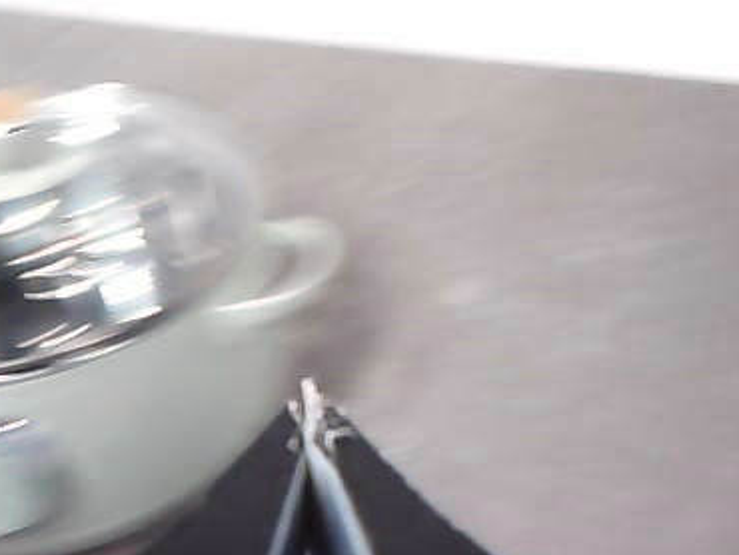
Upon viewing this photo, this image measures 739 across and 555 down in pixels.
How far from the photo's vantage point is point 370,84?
81.8 centimetres

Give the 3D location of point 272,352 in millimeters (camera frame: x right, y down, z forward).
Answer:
(-51, 40, 473)

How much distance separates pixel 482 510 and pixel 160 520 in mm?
162

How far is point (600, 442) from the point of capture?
0.492 m

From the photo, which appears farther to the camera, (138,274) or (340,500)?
(138,274)

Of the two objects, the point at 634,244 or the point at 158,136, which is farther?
the point at 634,244

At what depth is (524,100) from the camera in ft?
2.548

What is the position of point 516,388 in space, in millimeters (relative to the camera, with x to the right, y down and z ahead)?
(84, 63, 525)

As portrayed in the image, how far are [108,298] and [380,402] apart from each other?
0.642ft

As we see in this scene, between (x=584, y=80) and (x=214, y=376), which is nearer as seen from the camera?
(x=214, y=376)

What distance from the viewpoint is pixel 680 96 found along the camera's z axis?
2.502 feet

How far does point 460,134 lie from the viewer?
0.740 m

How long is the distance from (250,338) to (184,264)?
58mm

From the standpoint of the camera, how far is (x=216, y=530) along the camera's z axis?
91 mm

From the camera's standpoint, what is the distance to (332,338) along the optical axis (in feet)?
1.856

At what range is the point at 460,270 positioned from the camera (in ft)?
2.000

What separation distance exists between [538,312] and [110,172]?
0.923ft

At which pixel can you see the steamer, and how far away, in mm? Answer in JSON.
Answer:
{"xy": [38, 356], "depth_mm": 362}
